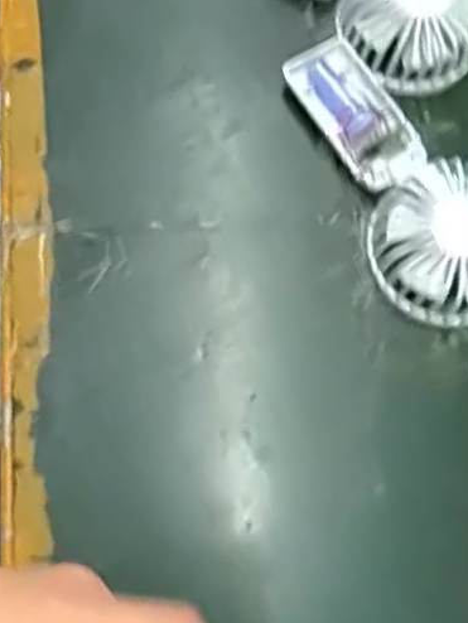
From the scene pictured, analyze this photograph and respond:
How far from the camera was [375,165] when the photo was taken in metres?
0.42

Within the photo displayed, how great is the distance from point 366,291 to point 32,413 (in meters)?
0.20

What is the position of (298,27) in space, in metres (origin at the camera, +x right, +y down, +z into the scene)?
(0.040, -0.179, 0.480)

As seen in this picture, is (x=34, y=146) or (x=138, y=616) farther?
(x=34, y=146)

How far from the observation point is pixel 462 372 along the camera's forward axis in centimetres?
40.6

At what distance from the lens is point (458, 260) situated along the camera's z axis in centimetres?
38.7

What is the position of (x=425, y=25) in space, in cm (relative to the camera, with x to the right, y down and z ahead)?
(11.0, -16.3, 43.7)

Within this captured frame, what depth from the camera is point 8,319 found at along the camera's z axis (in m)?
0.40

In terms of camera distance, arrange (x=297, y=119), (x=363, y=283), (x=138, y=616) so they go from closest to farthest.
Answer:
(x=138, y=616) → (x=363, y=283) → (x=297, y=119)

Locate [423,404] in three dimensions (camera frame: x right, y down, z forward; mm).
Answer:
(108, 54, 416)

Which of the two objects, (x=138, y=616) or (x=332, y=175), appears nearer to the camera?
(x=138, y=616)

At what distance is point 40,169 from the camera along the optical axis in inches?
17.00

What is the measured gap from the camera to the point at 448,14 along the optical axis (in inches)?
17.16

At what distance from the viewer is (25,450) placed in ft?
1.24

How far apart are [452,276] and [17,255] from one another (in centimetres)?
23.9

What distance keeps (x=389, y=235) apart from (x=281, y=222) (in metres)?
0.07

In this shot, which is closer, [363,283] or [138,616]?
[138,616]

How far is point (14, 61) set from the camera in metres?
0.45

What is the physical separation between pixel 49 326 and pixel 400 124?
0.23 metres

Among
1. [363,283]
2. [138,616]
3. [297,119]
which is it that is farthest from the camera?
[297,119]

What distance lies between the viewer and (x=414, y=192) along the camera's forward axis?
39.9 centimetres

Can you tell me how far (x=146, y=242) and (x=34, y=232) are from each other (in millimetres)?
65

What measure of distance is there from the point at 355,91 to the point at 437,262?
0.12m
